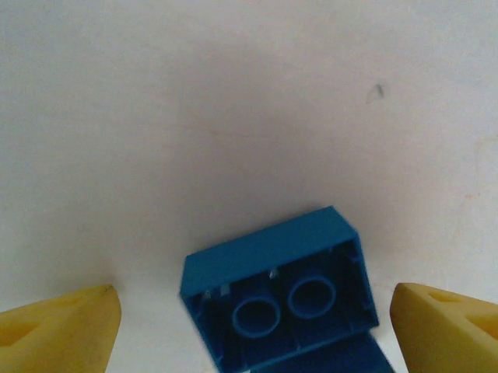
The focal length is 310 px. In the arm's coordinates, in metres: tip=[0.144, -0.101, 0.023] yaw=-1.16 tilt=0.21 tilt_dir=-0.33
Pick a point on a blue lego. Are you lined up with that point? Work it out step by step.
Blue lego: pixel (277, 297)
Where the gripper would land: (254, 299)
Error right in the image ≈ 0.005 m
Error up in the image ≈ 0.007 m
Image right, in the arm's axes = (cos(yaw), sin(yaw)) = (cos(-1.16), sin(-1.16)) = (0.399, -0.917)
Image up, in the arm's axes = (-sin(yaw), cos(yaw)) = (0.917, 0.399)
Move = error right × image right + error up × image up = 0.005 × (0.399, -0.917) + 0.007 × (0.917, 0.399) = (0.008, -0.002) m
Target = tip + move = (0.144, -0.101) + (0.008, -0.002) = (0.152, -0.103) m
Length of the move = √(0.008² + (-0.002)²) = 0.008 m
Lined up (within 0.02 m)? 0.008 < 0.02, so yes
